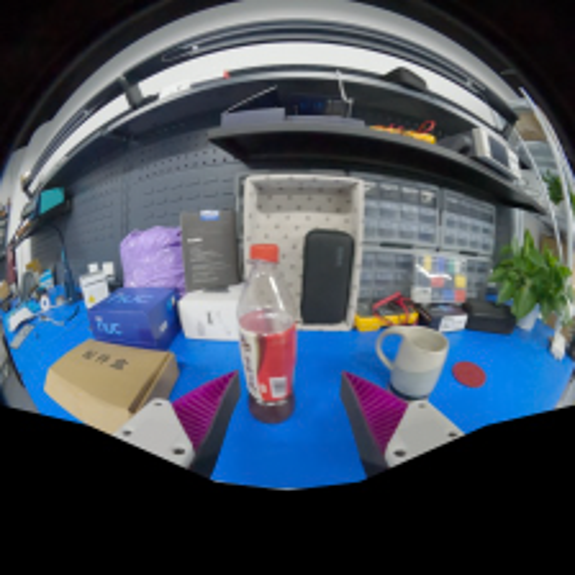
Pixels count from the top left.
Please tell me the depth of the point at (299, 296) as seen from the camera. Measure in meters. 0.544 metres
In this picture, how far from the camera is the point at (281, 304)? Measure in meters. 0.226 metres
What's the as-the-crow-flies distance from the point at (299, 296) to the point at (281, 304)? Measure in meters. 0.320 metres
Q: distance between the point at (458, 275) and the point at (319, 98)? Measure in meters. 0.626 metres
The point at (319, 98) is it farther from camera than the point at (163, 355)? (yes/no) yes
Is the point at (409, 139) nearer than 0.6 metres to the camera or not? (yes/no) yes
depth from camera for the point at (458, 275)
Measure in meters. 0.490 metres
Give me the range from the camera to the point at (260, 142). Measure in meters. 0.475 metres
